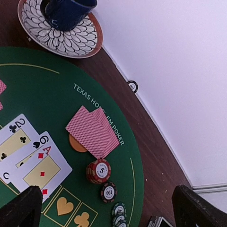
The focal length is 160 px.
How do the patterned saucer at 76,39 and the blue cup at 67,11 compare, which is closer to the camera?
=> the blue cup
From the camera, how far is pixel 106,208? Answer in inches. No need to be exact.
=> 11 inches
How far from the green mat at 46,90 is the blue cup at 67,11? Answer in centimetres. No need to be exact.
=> 15 centimetres
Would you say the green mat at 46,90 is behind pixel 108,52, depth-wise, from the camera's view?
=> no
